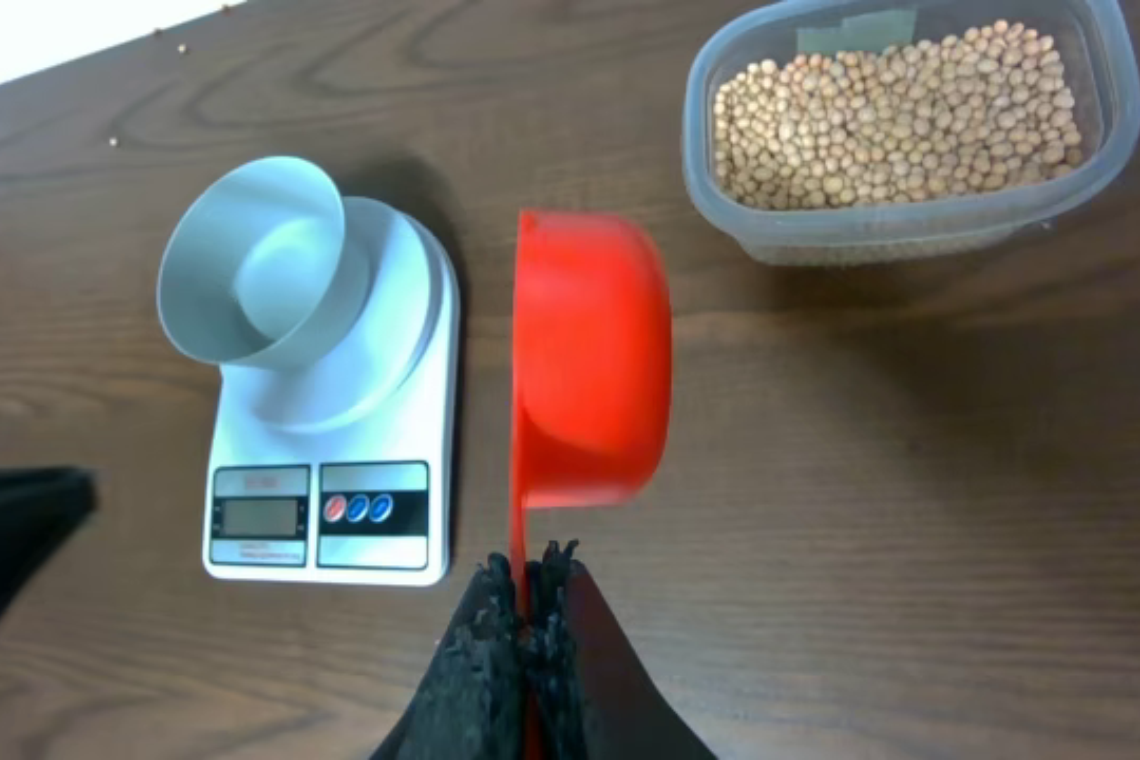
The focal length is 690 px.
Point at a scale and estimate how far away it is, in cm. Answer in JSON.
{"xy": [298, 514], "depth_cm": 37.6}
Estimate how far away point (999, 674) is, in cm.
26.3
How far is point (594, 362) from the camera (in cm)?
9.6
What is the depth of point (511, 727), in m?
0.063
